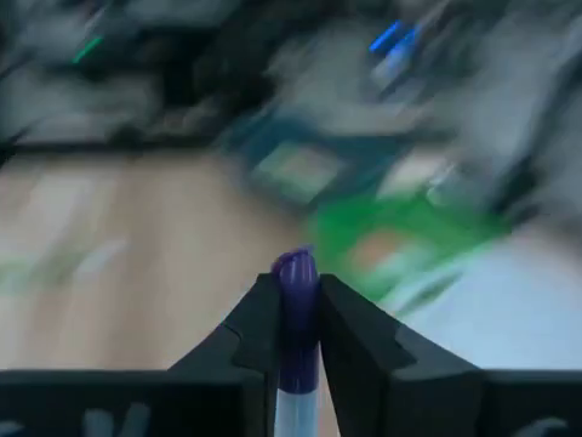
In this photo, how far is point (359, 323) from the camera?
0.251ft

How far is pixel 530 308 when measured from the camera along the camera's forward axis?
0.362m

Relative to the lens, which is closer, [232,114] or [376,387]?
[376,387]

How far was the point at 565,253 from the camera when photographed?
0.436m

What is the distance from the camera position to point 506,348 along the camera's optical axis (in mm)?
322

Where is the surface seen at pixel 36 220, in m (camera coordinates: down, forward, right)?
(0.002, 0.405, -0.276)

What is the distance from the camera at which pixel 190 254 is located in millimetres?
383

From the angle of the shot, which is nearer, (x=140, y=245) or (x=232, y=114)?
(x=140, y=245)

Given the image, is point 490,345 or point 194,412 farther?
point 490,345

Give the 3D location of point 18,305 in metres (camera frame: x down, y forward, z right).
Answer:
(0.073, 0.310, -0.228)

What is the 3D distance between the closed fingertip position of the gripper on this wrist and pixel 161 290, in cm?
26.2

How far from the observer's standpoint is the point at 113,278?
0.345m

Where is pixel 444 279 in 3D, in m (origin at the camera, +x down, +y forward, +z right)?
(0.057, 0.374, 0.140)

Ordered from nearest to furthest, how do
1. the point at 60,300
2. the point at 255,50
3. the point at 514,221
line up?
the point at 60,300, the point at 514,221, the point at 255,50

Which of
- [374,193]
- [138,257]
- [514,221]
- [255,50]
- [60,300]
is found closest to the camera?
[60,300]

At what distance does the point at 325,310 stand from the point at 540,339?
32.0 centimetres

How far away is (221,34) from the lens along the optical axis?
0.557 meters

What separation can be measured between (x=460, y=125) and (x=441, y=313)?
451 mm

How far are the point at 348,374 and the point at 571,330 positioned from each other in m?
0.354

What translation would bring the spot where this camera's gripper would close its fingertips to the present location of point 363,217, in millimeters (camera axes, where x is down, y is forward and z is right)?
(-20, 308, 72)

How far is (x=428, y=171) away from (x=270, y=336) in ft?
1.787

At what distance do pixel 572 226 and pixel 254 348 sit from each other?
53.3 cm

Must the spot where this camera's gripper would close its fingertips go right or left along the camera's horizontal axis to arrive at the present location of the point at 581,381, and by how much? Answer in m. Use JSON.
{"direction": "right", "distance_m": 0.024}

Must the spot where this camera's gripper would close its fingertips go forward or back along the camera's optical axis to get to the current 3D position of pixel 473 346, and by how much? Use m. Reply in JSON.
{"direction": "forward", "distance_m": 0.211}

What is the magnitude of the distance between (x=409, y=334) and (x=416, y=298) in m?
0.296

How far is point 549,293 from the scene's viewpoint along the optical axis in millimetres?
382

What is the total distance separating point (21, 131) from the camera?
53.9 centimetres
